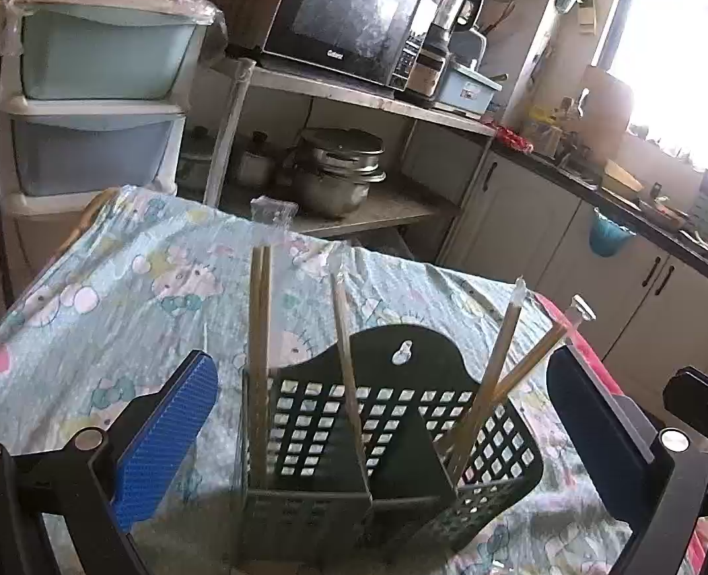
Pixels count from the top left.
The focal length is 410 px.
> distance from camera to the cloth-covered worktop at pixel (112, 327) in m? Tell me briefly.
Depth: 0.34 m.
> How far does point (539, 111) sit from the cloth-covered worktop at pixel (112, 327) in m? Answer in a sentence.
I get 2.06 m.
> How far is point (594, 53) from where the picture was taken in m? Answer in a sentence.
I'd say 1.53 m.
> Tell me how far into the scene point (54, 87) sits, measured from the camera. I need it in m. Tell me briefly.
Depth: 0.42 m.
